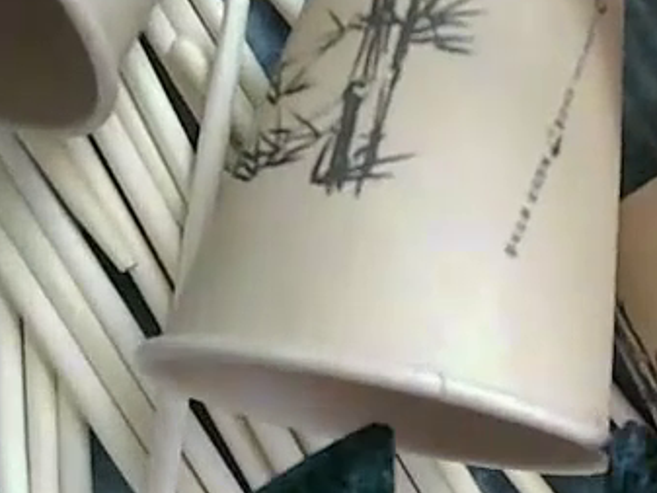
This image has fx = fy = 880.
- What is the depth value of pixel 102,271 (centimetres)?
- About 17.8 cm.
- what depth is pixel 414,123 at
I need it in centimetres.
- About 11.9 cm.
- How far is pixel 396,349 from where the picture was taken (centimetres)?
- About 10.5 cm.
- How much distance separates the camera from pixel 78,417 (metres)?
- About 0.176 m.
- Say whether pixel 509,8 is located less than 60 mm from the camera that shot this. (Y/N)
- N.
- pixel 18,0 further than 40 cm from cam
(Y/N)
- N.
